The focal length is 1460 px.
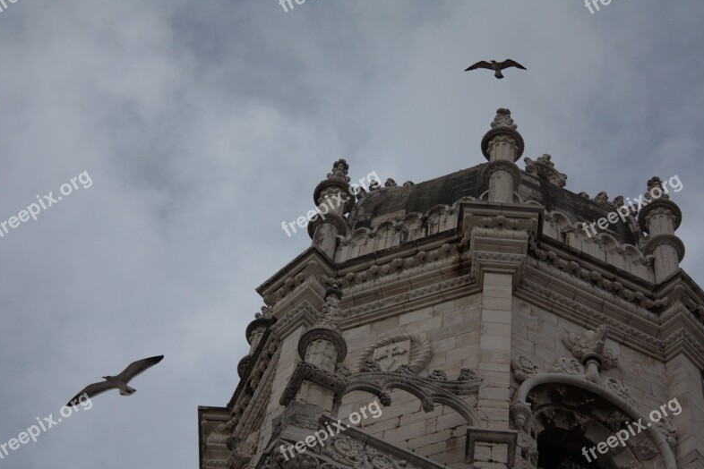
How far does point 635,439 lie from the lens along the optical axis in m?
20.2

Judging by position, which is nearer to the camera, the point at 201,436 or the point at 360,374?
the point at 360,374

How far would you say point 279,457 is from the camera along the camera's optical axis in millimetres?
16374

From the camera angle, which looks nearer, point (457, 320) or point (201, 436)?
point (457, 320)

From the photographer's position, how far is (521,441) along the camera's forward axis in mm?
18780

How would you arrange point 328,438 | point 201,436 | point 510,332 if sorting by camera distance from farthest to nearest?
point 201,436 → point 510,332 → point 328,438

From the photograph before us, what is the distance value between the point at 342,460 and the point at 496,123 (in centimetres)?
1101

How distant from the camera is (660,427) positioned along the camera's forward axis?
20.3 metres

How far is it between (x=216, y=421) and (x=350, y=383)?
7.87 meters

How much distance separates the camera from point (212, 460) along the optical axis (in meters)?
24.5

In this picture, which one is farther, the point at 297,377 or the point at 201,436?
the point at 201,436

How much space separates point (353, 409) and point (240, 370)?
22.0 feet

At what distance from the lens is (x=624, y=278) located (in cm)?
2333

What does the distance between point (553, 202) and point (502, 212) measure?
392cm

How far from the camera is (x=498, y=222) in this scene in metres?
22.8

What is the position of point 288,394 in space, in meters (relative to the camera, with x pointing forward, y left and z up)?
(17.70, 0.77, -1.94)

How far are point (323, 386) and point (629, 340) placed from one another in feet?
21.3

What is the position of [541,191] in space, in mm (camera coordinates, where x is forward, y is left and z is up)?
(26985, -3504, 787)

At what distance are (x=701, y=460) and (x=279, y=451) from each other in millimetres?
6435

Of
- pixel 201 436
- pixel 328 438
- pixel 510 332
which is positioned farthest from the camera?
pixel 201 436

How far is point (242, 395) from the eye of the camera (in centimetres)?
2487

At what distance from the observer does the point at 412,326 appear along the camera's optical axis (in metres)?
21.9

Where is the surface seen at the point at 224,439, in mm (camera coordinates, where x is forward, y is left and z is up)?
(24843, 2174, -3501)
